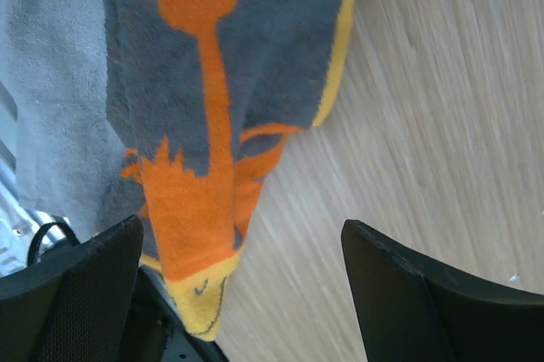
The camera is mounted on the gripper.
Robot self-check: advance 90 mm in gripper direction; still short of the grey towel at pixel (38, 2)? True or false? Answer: true
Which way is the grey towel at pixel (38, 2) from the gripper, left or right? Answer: left
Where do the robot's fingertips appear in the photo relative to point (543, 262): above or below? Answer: above
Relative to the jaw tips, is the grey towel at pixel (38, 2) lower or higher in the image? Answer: higher
